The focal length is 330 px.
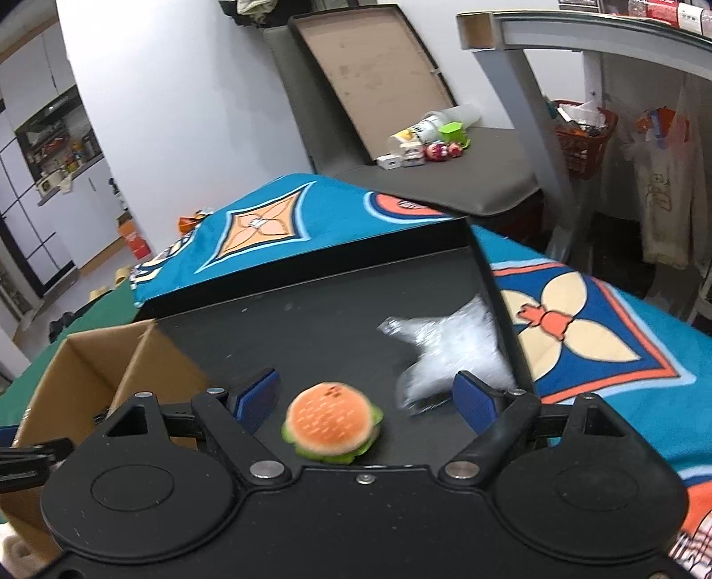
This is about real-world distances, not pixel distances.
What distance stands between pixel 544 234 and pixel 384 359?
482mm

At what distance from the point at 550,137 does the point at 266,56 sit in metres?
1.41

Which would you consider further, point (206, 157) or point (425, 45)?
point (206, 157)

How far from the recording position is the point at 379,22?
2.085 ft

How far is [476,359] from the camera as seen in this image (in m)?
0.18

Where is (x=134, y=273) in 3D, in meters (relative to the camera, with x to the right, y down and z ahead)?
(-0.424, -0.037, 0.502)

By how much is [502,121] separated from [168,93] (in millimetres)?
1265

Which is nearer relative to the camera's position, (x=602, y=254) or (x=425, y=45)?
(x=602, y=254)

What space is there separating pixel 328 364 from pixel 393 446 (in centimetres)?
8.4

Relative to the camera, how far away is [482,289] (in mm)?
258

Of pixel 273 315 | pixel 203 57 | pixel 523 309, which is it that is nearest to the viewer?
pixel 523 309

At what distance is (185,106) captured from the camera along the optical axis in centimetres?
109.1

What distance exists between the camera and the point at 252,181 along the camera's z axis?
56.26 inches

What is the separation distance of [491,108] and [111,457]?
2.893 feet

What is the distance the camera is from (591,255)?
1.668 feet

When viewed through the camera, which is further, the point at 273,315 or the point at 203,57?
the point at 203,57

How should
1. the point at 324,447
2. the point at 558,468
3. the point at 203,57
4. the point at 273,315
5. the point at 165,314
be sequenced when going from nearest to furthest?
the point at 558,468
the point at 324,447
the point at 273,315
the point at 165,314
the point at 203,57

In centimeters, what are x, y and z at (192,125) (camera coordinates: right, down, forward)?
(-73.9, -72.0, 115.1)

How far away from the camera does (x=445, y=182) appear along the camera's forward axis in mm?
503

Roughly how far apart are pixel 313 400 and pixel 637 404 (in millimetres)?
211

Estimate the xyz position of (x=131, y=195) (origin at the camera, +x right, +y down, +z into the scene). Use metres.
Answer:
(-0.993, -0.417, 1.110)

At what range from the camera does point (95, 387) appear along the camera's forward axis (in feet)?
0.78

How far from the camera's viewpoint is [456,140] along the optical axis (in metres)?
0.60
